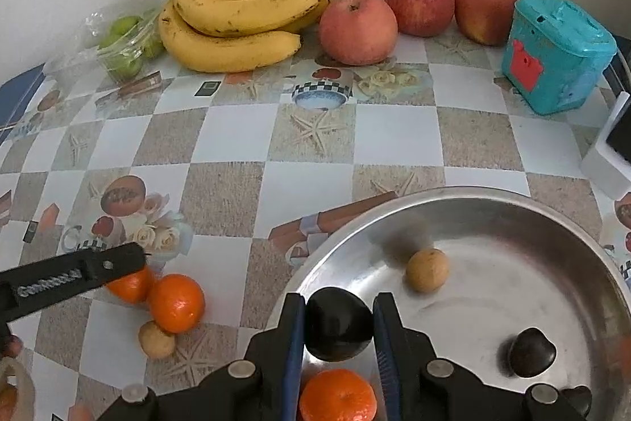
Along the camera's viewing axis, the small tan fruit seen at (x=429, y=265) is 0.191 m out.
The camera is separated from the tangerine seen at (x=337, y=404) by 0.152 m.
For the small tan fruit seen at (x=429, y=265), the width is 0.025 m.
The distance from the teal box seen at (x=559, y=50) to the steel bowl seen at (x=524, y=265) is 0.163 m.
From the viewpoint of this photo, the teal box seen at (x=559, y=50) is 0.201 m away.
